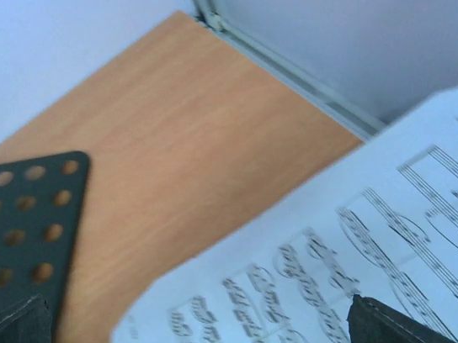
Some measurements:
Q: Tell me whether the sheet located at <308, 303> is left or right of the end effector.
A: Confirmed: right.
Q: how much further forward from fingertips to the sheet located at <308, 303>
Round it.
A: 8 centimeters from the fingertips.
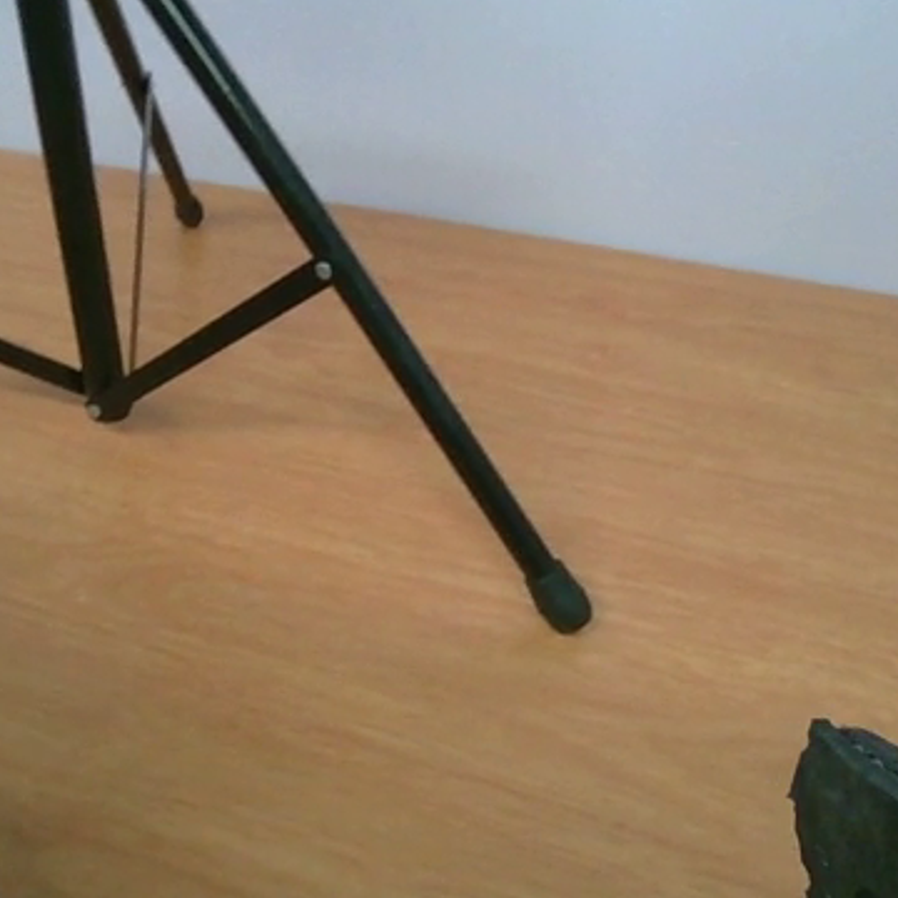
Q: Tell me whether the music stand located at <81, 145> is left or right of the end effector.
A: Confirmed: left.
Q: how much further forward from fingertips to the music stand located at <81, 145>
Round it.
A: 31 centimeters from the fingertips.
